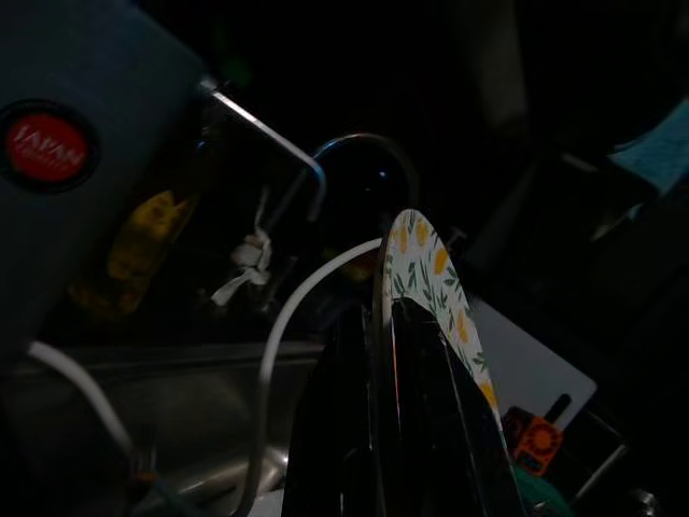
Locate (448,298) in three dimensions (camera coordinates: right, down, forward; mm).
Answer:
(46, 20, 206)

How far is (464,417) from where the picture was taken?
0.239 feet

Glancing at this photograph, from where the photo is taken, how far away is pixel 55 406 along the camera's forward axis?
13.23 inches

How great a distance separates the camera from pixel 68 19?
7.54 inches

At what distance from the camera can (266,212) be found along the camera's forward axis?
1.702ft

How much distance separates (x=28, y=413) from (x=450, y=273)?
32.4 centimetres

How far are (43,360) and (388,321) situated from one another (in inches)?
13.31

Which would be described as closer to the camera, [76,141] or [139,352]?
[76,141]

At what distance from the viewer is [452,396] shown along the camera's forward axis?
75 millimetres

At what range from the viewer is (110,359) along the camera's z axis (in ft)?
1.289

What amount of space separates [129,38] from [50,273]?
14.4cm

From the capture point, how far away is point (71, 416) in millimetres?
348

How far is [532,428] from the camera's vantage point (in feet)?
2.276

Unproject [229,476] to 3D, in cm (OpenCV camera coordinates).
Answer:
(-17.3, 31.3, 61.5)

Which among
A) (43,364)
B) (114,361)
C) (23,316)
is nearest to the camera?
(23,316)

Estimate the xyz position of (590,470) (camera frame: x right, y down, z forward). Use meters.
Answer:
(0.447, 0.398, 0.806)

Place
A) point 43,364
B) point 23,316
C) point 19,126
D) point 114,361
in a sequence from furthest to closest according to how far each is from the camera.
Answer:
1. point 114,361
2. point 43,364
3. point 23,316
4. point 19,126

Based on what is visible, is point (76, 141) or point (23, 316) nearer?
point (76, 141)

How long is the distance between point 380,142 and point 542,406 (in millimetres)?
623

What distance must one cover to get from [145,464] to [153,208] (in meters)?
0.226

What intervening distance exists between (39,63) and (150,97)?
5.0 cm

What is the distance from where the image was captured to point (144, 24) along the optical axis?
208 mm

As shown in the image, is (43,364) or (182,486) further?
(182,486)
